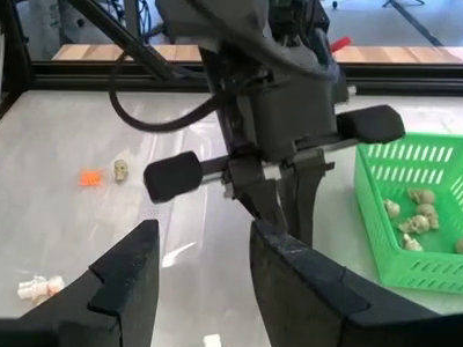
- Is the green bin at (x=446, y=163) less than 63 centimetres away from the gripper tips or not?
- yes
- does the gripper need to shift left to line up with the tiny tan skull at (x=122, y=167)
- yes
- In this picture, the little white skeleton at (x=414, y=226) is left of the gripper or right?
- right
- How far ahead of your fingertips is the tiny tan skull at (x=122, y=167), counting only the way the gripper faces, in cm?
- ~29.1 centimetres
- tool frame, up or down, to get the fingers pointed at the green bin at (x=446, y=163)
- down
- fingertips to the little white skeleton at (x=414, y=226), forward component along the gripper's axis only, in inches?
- ~7.6 inches
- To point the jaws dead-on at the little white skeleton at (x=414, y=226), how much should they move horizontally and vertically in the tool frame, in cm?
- 19.5 centimetres to the right, then 9.7 centimetres down
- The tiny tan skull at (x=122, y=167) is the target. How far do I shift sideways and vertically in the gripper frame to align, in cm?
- 7.1 centimetres to the left, then 7.7 centimetres down
